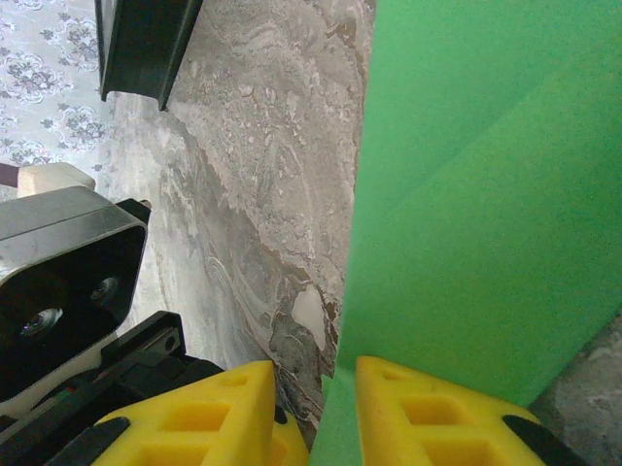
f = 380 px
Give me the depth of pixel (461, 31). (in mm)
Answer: 68 mm.
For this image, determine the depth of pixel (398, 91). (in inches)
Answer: 3.1 in.
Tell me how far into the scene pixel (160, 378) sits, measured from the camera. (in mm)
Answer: 128 mm.
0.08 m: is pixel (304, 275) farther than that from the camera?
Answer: Yes.
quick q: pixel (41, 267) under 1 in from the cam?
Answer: No.
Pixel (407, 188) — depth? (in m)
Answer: 0.077 m.
